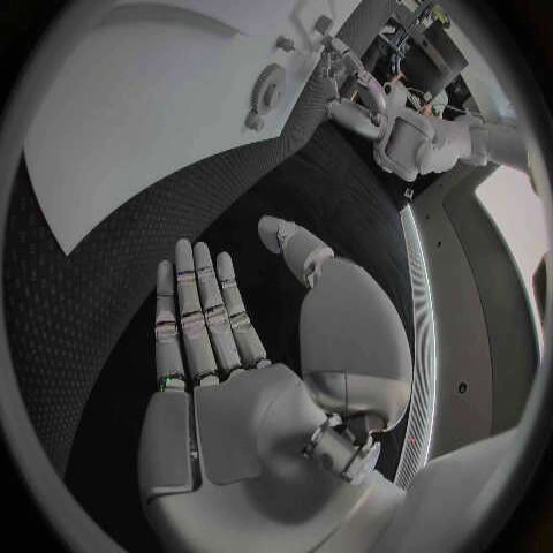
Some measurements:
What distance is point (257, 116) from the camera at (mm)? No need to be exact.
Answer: It's roughly 165 mm from the lens.
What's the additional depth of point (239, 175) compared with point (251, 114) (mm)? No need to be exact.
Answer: 115 mm more distance.
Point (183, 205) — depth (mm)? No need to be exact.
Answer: The depth is 179 mm.
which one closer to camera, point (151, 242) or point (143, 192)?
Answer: Point (143, 192).
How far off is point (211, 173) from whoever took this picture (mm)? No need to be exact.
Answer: About 193 mm.
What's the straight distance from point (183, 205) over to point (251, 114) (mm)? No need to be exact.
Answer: Roughly 133 mm in a straight line.
